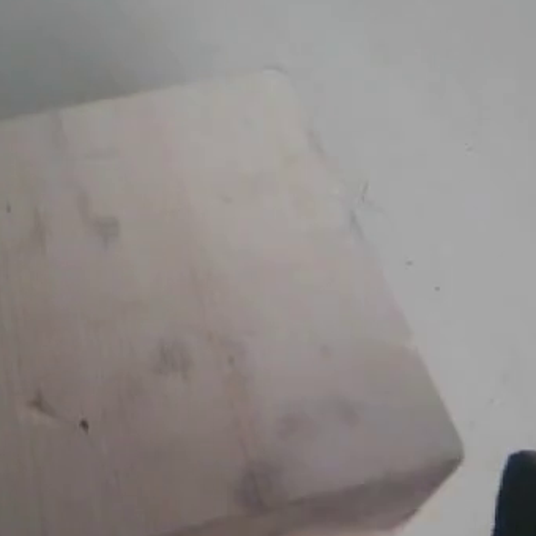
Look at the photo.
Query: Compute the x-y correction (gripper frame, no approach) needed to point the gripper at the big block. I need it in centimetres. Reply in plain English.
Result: 0.6 centimetres left and 2.4 centimetres up.
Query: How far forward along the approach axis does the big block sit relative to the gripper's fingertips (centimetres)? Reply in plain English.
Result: Roughly 0.6 centimetres.
